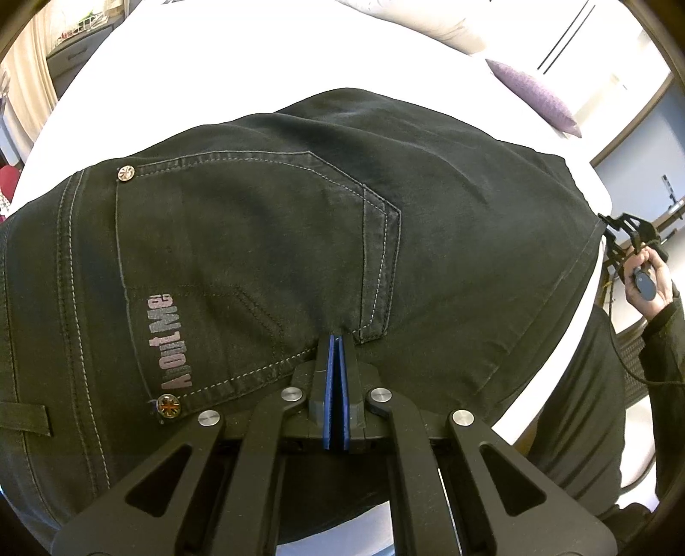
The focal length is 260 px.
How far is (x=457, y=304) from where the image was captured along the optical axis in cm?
14.9

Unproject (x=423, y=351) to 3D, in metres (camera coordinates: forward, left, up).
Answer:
(0.138, -0.047, -0.039)

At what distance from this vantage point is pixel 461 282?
151 mm

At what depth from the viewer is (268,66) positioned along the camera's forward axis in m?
0.26

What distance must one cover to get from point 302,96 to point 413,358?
0.28m

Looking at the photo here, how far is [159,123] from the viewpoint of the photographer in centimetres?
18.1

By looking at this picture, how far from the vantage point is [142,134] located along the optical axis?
0.562ft

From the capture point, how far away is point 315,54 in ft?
1.04

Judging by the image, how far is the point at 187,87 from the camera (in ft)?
0.69

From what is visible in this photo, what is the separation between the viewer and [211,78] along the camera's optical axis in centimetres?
22.7

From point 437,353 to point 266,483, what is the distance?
11.9cm

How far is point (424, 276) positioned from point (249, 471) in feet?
0.43

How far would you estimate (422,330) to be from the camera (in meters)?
0.14

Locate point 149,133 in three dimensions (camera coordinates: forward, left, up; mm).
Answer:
(173, 177, 139)

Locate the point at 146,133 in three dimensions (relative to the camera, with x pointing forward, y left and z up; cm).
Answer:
(17.3, 18.0, 13.9)

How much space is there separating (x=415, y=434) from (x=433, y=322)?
9.1cm

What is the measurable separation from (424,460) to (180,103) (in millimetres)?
333
